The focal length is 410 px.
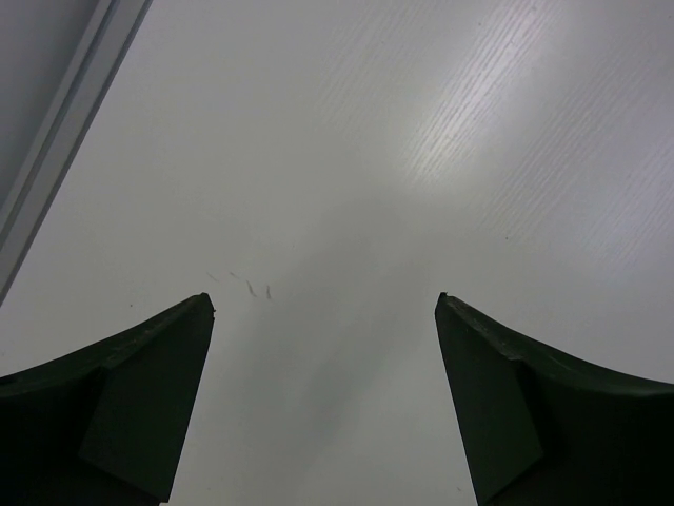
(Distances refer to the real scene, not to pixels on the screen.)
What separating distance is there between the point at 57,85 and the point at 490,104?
1.310ft

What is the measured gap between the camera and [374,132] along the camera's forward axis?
13.89 inches

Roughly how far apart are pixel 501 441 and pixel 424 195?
11.07 inches

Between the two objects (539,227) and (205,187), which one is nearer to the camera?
(539,227)

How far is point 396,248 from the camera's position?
0.364m

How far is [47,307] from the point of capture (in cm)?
42.4

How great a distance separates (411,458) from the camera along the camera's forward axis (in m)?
0.391

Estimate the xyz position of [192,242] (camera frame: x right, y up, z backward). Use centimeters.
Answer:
(-14.1, 1.0, -39.1)

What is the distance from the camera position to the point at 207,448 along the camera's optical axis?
0.420 meters

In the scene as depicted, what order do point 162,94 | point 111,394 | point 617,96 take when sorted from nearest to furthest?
1. point 111,394
2. point 617,96
3. point 162,94

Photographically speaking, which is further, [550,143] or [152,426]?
[550,143]

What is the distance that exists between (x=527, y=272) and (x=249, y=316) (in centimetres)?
25.4

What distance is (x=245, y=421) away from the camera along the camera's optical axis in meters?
0.409

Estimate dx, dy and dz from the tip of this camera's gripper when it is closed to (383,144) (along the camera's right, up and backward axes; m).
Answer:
(0.043, 0.111, -0.204)

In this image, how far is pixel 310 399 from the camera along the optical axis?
39.6 cm

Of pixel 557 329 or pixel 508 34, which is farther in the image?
pixel 557 329

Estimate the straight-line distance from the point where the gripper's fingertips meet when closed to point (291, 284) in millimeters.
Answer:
237

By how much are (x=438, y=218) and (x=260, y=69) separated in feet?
0.664

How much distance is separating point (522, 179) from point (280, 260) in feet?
0.726

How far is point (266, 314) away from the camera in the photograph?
1.280ft

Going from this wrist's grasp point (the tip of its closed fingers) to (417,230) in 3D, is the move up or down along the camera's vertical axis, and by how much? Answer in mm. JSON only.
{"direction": "up", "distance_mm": 39}

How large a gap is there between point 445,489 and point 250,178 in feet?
1.133

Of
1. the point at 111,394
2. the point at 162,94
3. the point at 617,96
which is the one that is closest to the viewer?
the point at 111,394

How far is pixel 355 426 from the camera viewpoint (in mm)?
394

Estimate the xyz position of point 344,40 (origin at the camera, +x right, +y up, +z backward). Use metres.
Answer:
(0.003, 0.179, -0.345)

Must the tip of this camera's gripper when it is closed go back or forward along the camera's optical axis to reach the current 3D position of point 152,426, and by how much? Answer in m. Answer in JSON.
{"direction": "back", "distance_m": 0.047}

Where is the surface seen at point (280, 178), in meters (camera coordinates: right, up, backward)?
(-0.054, 0.067, -0.370)
